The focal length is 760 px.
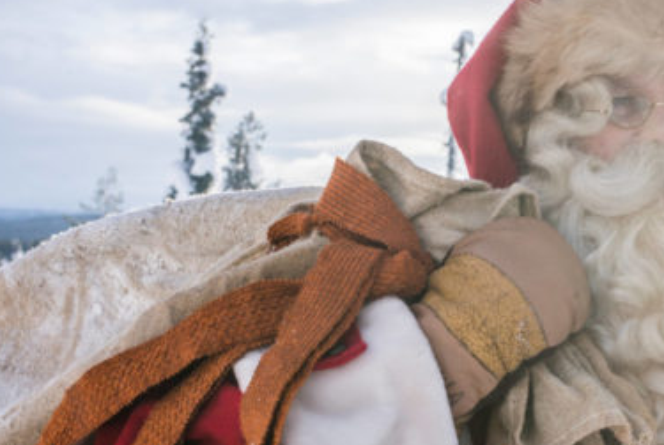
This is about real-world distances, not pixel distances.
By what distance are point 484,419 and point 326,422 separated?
42 cm

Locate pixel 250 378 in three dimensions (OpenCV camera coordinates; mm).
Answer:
(-149, 290, 1431)

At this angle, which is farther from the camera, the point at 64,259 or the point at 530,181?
the point at 64,259

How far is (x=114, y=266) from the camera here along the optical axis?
2634 millimetres

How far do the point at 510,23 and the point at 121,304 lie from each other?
150 cm

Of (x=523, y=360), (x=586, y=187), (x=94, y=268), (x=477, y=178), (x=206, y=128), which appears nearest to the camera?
(x=523, y=360)

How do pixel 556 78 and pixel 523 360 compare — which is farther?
pixel 556 78

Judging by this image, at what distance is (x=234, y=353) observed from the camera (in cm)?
149

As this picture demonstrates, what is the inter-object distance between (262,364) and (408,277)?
0.37 m

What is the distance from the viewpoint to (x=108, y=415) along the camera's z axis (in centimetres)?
156

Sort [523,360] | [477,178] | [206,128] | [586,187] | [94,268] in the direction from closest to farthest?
[523,360], [586,187], [477,178], [94,268], [206,128]

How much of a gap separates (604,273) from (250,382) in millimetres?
830

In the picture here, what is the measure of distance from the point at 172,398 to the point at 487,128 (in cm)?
111

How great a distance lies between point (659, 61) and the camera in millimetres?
1882

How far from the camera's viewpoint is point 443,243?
5.74ft

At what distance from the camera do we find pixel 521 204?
171 cm

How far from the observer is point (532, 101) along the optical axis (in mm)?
2097

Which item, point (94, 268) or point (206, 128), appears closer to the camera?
point (94, 268)

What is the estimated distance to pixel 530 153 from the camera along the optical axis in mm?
2003

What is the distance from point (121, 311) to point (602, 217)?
1568mm

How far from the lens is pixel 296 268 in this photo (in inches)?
73.5

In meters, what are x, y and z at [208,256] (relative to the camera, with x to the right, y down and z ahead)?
(-0.40, 0.11, 2.60)

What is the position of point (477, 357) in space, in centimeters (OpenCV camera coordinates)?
(27, 25, 141)
